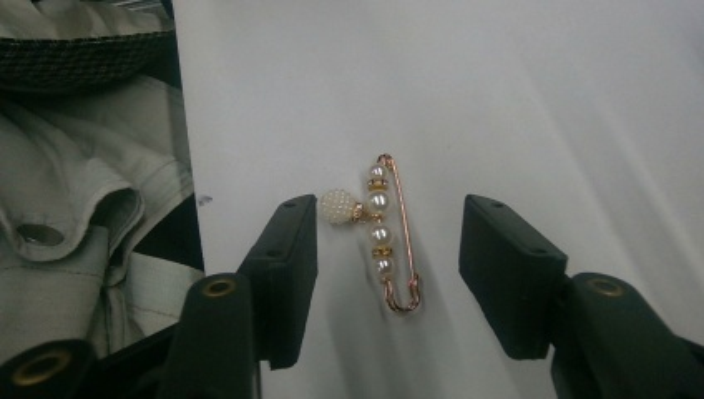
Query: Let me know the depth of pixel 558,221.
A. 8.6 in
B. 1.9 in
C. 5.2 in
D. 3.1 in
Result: C
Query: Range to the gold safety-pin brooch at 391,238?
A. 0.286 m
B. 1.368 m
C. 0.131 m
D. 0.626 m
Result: C
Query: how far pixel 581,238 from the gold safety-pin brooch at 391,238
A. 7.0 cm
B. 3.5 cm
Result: A
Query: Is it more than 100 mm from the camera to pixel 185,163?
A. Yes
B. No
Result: A
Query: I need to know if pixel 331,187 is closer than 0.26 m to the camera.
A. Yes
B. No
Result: A
